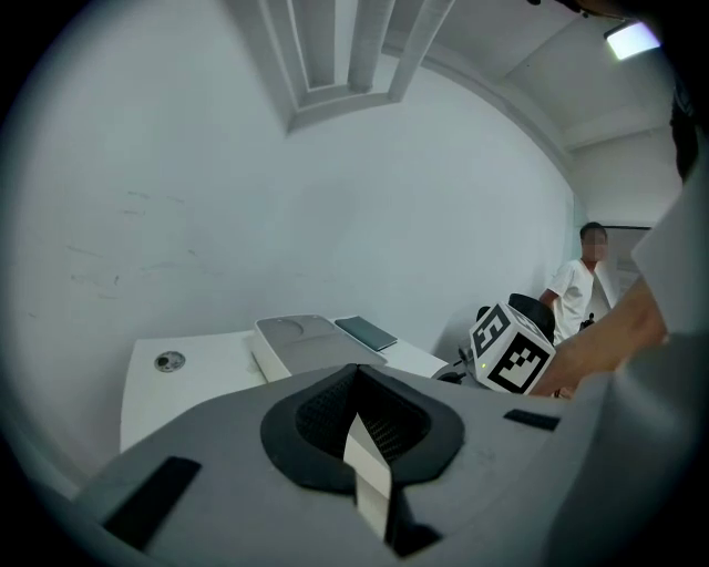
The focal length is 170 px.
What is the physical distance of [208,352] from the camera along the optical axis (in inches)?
11.32

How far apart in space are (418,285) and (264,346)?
2.516 ft

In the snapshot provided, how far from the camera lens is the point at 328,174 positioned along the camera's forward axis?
0.717m

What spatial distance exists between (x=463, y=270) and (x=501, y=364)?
2.995 feet

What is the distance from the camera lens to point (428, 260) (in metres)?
0.838

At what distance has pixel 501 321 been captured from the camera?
13.8cm

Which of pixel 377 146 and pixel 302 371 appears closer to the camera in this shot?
pixel 302 371

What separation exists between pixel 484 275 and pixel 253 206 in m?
1.307

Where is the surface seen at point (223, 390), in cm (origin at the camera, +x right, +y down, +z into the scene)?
(-23.9, 19.3, 22.1)

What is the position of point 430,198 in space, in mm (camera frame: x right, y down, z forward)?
(390, -447, 785)

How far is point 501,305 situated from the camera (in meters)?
0.152

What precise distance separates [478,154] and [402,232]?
784mm

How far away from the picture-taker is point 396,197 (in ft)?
2.520

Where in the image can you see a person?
(582, 282)

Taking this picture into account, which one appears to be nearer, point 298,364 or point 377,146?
point 298,364

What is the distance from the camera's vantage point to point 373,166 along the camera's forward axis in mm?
731

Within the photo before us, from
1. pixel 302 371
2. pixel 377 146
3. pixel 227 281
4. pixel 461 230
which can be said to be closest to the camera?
pixel 302 371

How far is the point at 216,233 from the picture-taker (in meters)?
0.450
